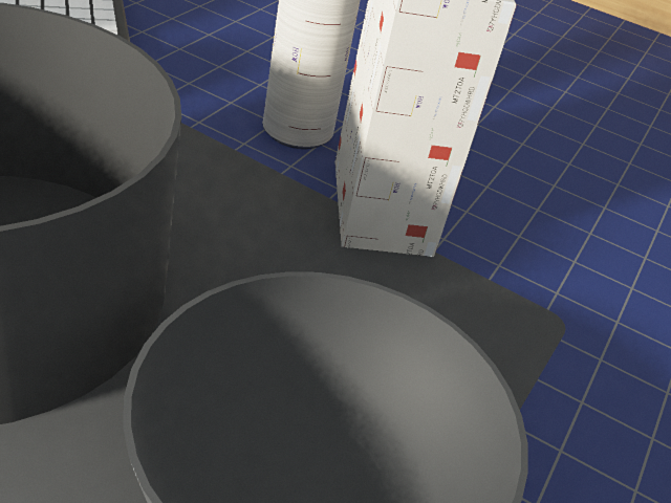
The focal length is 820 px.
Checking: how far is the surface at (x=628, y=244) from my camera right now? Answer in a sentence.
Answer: Relative to the camera, the surface at (x=628, y=244) sits at a depth of 576 millimeters.
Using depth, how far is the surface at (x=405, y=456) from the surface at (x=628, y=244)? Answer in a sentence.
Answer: The direct distance between the surface at (x=405, y=456) and the surface at (x=628, y=244) works out to 272 millimeters.
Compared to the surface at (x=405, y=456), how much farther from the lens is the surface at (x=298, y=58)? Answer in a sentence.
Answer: The range offset of the surface at (x=298, y=58) beyond the surface at (x=405, y=456) is 156 millimeters.
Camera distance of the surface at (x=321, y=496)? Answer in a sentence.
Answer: The surface at (x=321, y=496) appears at a camera distance of 371 millimeters.
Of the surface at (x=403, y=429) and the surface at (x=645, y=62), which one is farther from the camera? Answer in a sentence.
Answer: Of the surface at (x=645, y=62) and the surface at (x=403, y=429), the more distant from the viewpoint is the surface at (x=645, y=62).
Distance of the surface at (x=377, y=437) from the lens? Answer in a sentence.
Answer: Looking through the camera, the surface at (x=377, y=437) is about 400 millimeters away.
